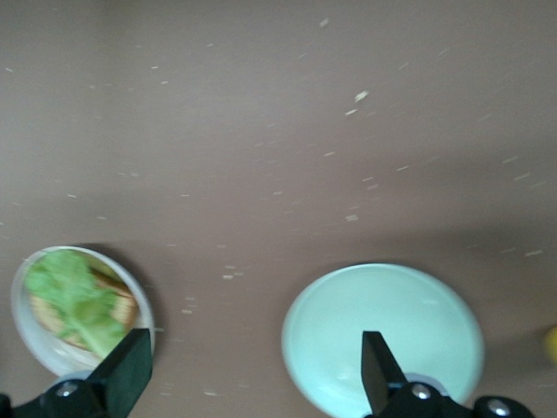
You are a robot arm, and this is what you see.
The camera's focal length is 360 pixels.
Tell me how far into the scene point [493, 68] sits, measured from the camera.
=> 32.1 cm
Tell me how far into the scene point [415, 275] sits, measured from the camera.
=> 35.6 cm
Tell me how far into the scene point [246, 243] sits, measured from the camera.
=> 41.3 cm
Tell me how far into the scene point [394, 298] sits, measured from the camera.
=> 38.3 cm
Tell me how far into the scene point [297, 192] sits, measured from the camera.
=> 38.7 cm
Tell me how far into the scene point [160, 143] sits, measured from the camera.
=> 40.8 cm
